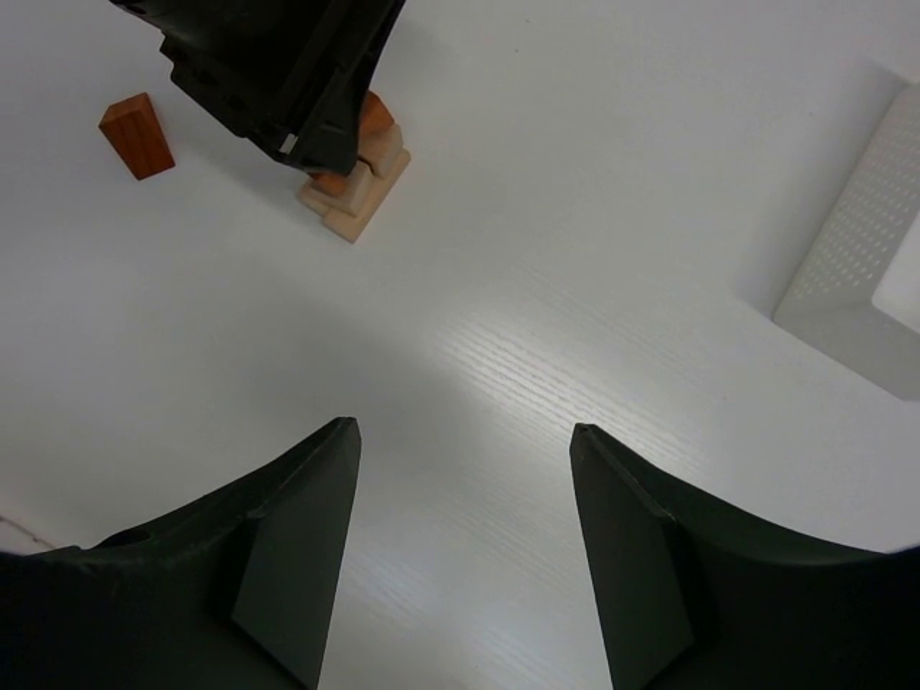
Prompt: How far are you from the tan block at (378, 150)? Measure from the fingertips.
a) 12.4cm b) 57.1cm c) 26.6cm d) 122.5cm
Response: c) 26.6cm

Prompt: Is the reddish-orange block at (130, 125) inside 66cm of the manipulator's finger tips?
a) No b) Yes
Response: b) Yes

